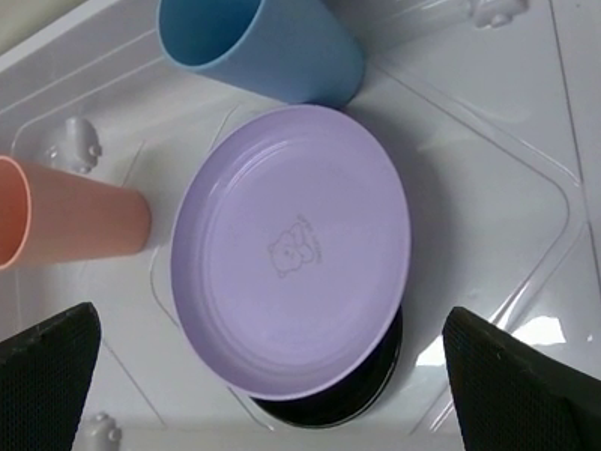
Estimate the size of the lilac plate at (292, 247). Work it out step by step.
True span ≈ 19.5 cm
Opposite edges: (291, 107), (291, 397)
Span in the image = 397 - 107 = 290 px
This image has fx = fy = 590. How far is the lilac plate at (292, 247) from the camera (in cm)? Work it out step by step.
Depth = focal length · true span / span in the image = 590 · 19.5 / 290 = 39.7 cm
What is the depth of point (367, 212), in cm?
39.1
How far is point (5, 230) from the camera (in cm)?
48.5
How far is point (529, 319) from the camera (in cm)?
34.3
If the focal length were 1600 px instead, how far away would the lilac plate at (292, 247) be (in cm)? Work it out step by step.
Depth = focal length · true span / span in the image = 1600 · 19.5 / 290 = 107.6 cm
